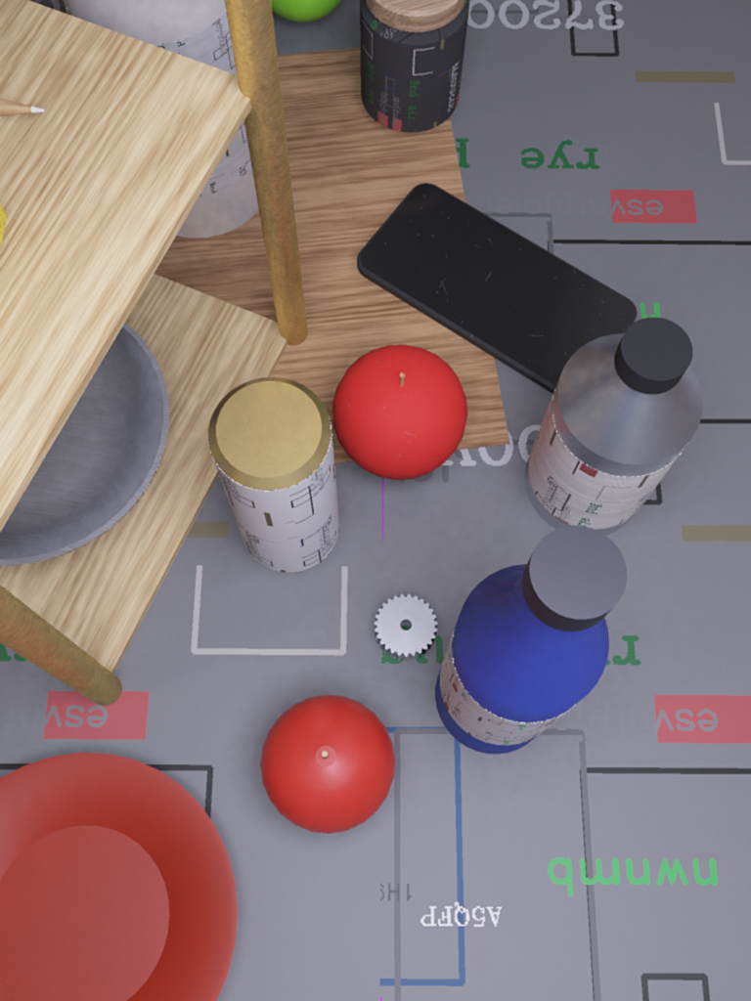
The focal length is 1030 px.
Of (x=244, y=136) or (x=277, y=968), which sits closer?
(x=277, y=968)

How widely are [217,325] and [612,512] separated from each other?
25.1 cm

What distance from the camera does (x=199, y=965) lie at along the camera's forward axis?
47.8 cm

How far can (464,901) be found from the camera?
0.50 m

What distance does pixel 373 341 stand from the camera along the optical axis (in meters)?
0.60

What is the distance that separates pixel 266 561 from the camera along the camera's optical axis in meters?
0.54

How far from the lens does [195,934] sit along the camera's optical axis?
48.3cm

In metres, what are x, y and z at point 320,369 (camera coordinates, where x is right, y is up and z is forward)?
(-0.032, 0.076, 0.596)

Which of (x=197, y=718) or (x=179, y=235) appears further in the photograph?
(x=179, y=235)

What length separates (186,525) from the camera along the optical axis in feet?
1.83

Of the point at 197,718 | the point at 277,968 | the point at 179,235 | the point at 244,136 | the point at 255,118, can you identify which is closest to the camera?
the point at 255,118

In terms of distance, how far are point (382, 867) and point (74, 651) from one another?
0.18m

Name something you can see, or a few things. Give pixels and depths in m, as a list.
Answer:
- phone (491, 284): 0.607 m
- bottle (614, 426): 0.453 m

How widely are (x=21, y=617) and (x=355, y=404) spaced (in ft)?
0.69

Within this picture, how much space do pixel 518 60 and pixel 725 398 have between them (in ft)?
0.88

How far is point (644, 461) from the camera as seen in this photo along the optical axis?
46.2 centimetres

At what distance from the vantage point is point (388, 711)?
1.739 feet

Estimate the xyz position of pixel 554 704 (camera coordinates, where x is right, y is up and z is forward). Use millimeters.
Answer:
(68, -77, 388)
